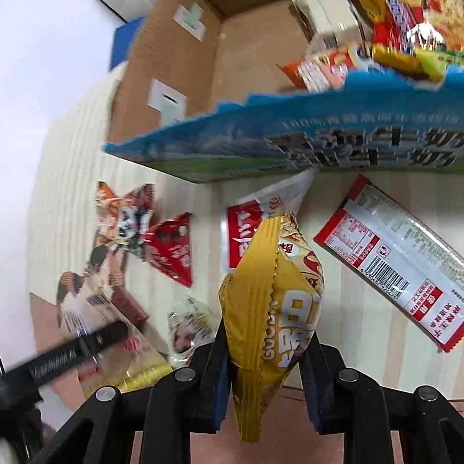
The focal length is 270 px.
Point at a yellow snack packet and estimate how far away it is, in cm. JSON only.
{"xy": [271, 296], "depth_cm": 8.2}
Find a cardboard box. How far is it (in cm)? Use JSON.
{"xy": [249, 28], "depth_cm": 24.5}
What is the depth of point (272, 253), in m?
0.09
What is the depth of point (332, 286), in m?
0.21
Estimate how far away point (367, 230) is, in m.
0.20
